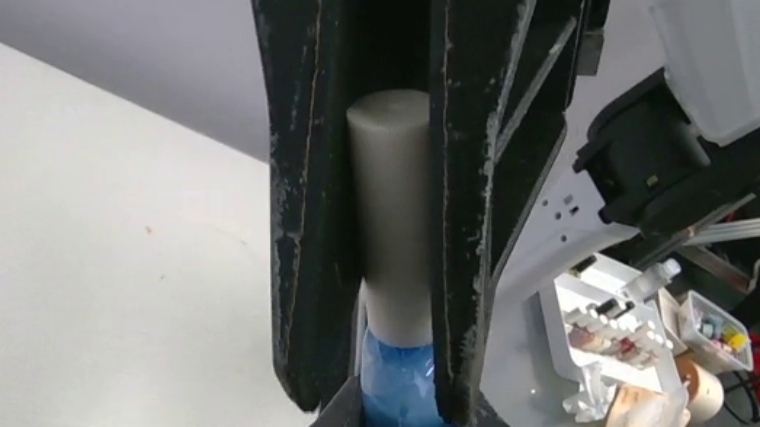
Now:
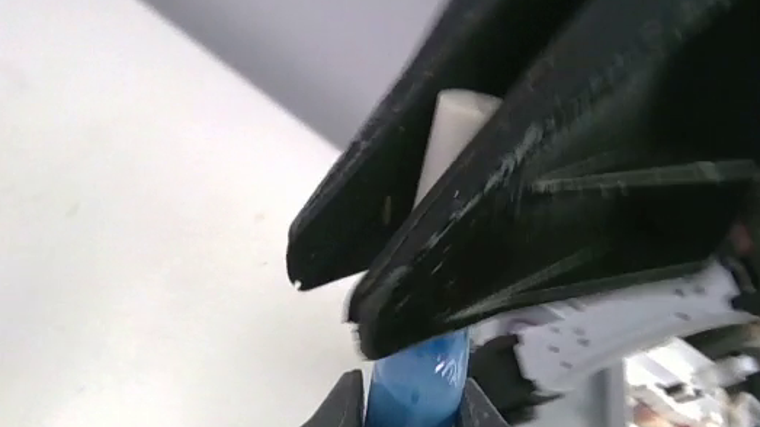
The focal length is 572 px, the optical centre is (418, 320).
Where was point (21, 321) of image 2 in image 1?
out of view
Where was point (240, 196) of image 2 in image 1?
[97, 212]
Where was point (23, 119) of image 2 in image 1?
out of view
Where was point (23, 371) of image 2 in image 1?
out of view
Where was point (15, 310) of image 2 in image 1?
out of view
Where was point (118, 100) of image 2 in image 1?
out of view
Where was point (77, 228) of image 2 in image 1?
out of view
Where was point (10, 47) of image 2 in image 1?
out of view
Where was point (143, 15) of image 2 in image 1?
out of view
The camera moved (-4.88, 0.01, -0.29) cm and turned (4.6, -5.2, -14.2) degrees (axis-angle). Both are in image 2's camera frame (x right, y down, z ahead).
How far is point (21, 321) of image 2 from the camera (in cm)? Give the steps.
Same point in image 1: out of view, so can't triangulate
Depth ≈ 42.5 cm
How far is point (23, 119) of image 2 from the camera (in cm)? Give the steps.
Same point in image 1: out of view, so can't triangulate
Depth ≈ 48.6 cm
